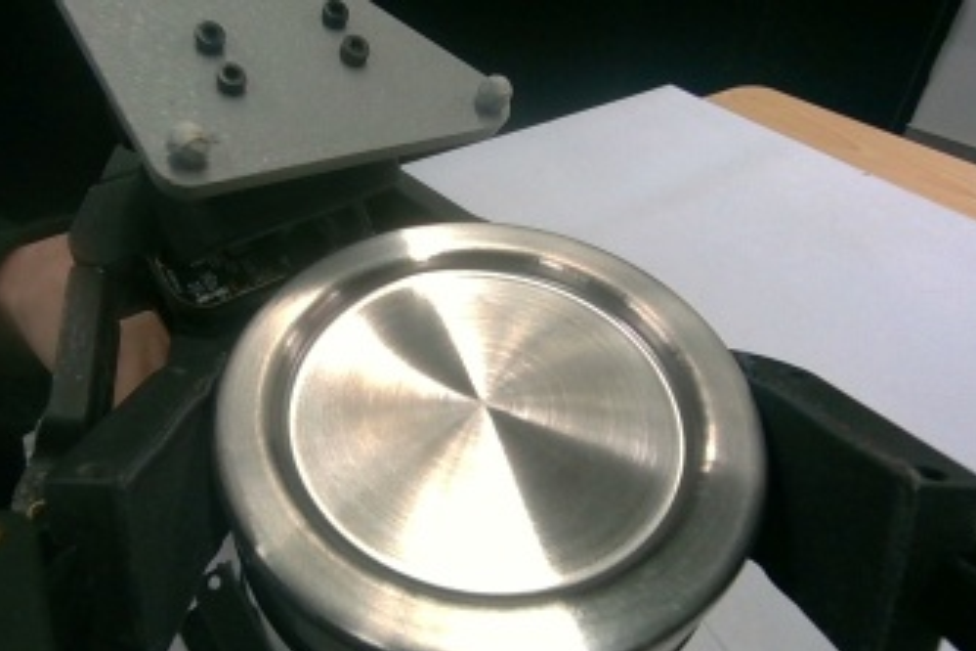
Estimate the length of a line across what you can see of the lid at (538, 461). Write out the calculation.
Actual size ≈ 6.2 cm
Opposite edges: (221, 461), (760, 461)
Apparent size = 760 − 221 = 539 px
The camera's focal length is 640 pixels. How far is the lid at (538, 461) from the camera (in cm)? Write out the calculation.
Distance = focal length × actual size ÷ apparent size = 640 × 6.2 ÷ 539 = 7.4 cm
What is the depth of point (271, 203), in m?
0.12
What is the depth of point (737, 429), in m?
0.07
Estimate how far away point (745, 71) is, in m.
1.09
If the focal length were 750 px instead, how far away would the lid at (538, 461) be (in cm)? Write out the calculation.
Distance = focal length × actual size ÷ apparent size = 750 × 6.2 ÷ 539 = 8.6 cm
